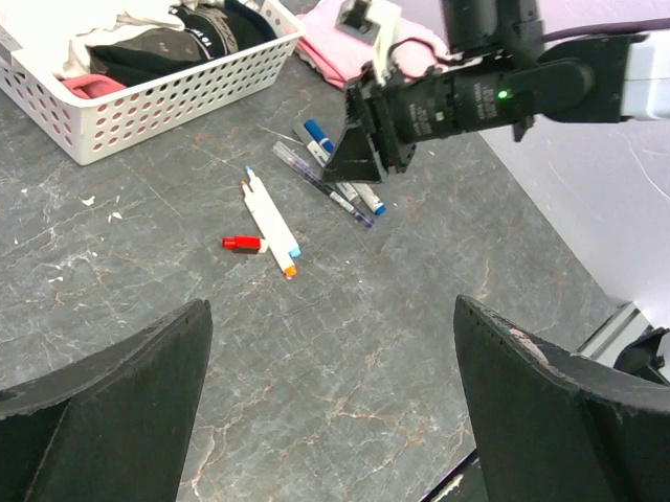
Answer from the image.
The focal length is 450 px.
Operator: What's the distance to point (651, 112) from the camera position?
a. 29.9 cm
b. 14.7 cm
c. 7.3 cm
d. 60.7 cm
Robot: a.
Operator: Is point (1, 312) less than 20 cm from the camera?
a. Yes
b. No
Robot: b.
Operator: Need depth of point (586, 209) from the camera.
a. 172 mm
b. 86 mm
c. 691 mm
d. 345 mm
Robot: c.
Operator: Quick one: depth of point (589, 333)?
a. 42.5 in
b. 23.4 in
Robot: b.
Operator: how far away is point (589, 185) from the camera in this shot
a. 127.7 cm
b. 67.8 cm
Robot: b.
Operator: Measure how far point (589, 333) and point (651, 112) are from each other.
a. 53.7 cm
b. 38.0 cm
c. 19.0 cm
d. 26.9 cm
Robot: b.
